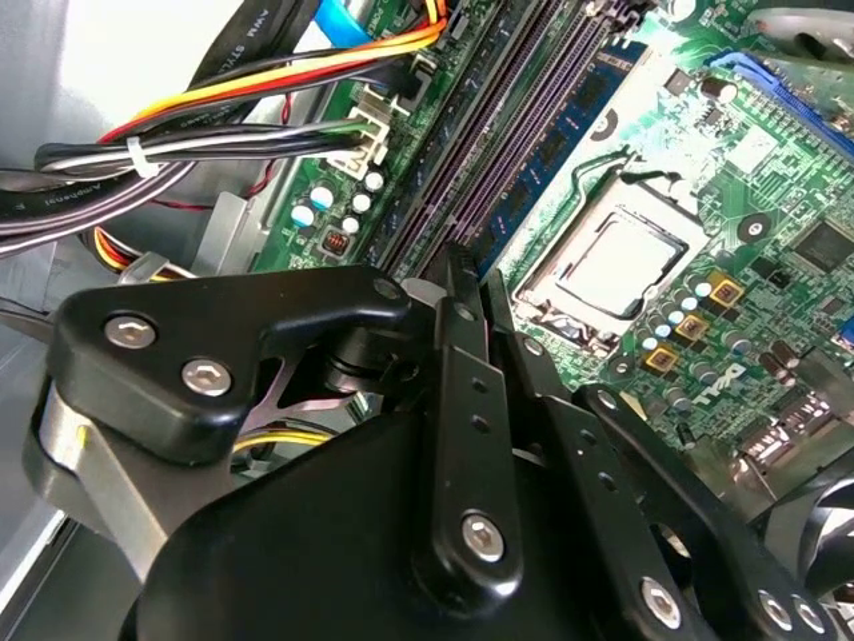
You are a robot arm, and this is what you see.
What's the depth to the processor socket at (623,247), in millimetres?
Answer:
192 millimetres
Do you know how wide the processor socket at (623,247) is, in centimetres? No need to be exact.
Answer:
6 centimetres
